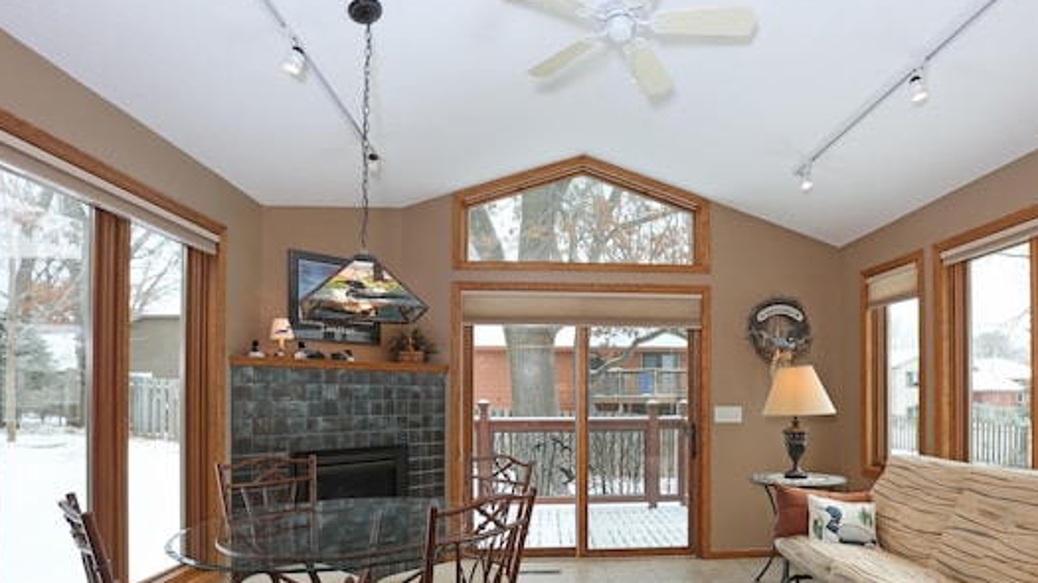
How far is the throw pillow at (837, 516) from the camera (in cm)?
339.1
